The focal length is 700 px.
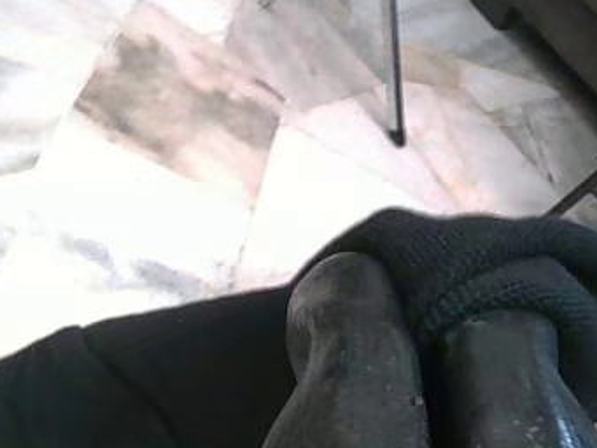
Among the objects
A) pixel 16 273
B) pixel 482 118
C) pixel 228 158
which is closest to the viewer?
pixel 16 273

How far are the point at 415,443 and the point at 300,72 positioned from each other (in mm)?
1177

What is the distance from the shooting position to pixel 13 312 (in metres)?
0.798

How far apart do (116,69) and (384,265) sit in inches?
41.25

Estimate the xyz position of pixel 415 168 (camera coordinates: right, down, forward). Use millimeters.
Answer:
(196, -89, 1155)

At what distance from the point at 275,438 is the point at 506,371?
0.024 m

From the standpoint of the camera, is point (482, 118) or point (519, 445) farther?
point (482, 118)

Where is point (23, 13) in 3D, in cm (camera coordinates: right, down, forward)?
(-40.5, -31.0, 107.8)

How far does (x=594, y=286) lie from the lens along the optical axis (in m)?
0.090

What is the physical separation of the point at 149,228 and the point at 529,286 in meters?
0.872

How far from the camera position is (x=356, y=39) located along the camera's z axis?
1310 millimetres

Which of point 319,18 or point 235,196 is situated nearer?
point 235,196

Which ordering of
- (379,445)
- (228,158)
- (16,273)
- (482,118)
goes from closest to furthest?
(379,445), (16,273), (228,158), (482,118)

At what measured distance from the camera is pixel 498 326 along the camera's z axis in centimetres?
7.5

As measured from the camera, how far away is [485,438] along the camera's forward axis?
0.060m

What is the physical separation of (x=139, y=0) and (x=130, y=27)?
0.231 feet

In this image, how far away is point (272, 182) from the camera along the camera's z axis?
3.393 ft

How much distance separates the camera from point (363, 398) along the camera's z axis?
0.062 metres

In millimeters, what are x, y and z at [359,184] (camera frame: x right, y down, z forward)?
(97, -59, 1092)

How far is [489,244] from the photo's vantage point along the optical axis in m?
0.085

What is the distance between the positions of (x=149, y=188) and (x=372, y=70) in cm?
50.8

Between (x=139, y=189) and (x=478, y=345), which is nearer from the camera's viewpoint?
(x=478, y=345)

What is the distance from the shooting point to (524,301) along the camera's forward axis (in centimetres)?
7.9
